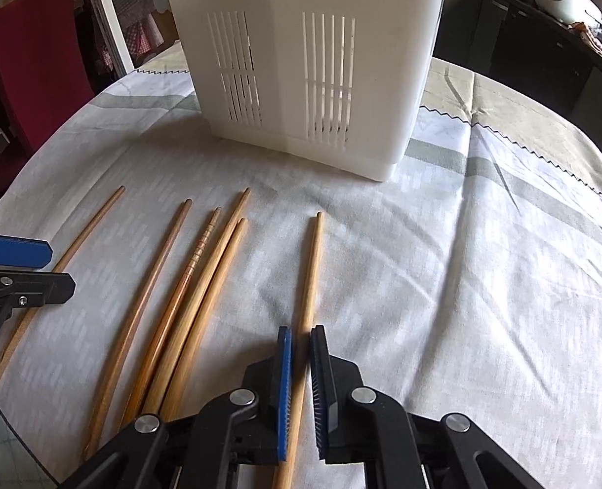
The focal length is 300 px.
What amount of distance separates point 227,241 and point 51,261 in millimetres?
131

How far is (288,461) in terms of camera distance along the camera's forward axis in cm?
9.7

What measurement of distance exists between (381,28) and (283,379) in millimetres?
132

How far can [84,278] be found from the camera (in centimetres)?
14.7

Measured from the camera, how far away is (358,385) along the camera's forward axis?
0.262 ft

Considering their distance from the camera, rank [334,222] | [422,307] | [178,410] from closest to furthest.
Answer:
[178,410] < [422,307] < [334,222]

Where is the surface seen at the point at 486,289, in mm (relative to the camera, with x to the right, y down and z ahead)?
(96, 22, 135)

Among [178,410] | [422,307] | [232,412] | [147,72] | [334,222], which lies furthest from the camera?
[147,72]

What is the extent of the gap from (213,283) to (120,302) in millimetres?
55

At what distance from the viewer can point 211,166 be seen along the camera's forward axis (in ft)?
0.62

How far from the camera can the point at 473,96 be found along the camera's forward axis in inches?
9.50

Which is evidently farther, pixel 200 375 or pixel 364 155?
pixel 364 155

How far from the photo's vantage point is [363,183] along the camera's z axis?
174 mm

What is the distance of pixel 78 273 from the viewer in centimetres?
14.9

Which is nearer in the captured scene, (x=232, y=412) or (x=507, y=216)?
(x=232, y=412)

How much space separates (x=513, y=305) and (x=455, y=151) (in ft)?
0.38

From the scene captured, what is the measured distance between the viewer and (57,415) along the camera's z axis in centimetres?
10.3

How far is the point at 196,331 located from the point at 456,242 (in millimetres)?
139

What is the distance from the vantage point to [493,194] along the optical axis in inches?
6.66

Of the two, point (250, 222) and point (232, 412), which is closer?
point (232, 412)

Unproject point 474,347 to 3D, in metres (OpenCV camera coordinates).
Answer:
(0.081, 0.046, 0.120)

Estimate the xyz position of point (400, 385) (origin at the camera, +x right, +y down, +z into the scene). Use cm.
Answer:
(4.3, 5.9, 11.4)

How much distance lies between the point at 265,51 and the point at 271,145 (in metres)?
0.07
